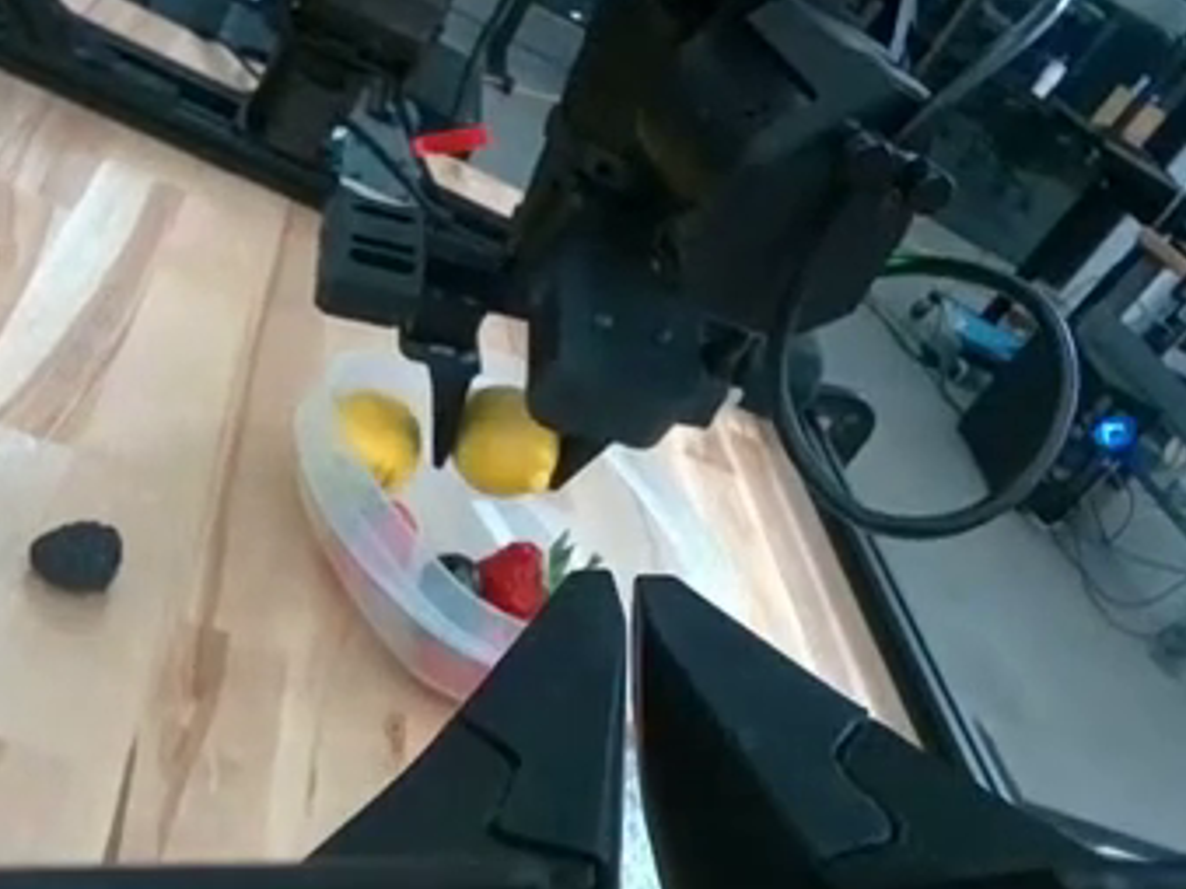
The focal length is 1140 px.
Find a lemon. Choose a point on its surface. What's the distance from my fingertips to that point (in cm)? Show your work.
Where the fingertips would meet: at (653, 621), depth ≈ 10.9 cm
Lemon: at (505, 446), depth ≈ 43.4 cm
Ahead = object depth − fingertip depth = 43.4 − 10.9 = 32.5 cm
Right of the fingertips ≈ -2.5 cm
Down from the fingertips ≈ -1.1 cm
Total distance = √(ahead² + right² + down²) = √(32.5² + (-2.5)² + (-1.1)²) = 32.6 cm
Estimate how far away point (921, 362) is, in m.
4.225
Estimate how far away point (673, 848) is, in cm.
8.8
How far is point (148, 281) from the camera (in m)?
0.517
